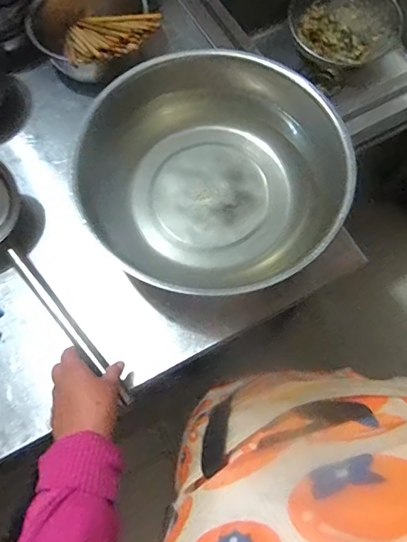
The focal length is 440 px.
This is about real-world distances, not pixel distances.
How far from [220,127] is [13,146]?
13.92 inches

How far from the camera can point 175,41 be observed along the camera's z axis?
31.54 inches

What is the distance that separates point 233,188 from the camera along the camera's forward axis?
0.683 metres

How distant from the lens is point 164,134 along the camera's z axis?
26.20 inches

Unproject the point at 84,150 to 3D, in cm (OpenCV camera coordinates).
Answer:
(-16.4, -16.6, 58.1)

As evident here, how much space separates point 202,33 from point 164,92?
0.843 feet

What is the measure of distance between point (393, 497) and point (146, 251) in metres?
0.461

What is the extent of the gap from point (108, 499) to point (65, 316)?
27.5 centimetres

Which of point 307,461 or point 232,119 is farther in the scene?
point 232,119

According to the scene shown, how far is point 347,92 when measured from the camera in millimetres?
1099

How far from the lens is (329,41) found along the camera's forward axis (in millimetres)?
1073

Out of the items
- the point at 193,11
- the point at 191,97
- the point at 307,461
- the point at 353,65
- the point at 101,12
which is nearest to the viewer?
the point at 307,461

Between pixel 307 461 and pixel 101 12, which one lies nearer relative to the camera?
pixel 307 461

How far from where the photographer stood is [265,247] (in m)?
0.651

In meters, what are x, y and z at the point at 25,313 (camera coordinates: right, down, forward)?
(-0.266, 0.061, 0.648)

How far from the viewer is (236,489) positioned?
0.280 meters

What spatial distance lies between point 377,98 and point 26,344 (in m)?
0.981

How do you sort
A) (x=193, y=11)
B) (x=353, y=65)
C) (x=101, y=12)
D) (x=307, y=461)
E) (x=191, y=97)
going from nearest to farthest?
1. (x=307, y=461)
2. (x=191, y=97)
3. (x=101, y=12)
4. (x=193, y=11)
5. (x=353, y=65)

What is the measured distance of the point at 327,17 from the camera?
1.065 metres

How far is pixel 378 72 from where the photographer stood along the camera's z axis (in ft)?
3.415

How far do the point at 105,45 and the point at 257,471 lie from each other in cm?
61.2

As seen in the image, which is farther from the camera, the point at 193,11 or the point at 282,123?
the point at 193,11

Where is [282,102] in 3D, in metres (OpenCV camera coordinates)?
(0.120, -0.258, 0.651)
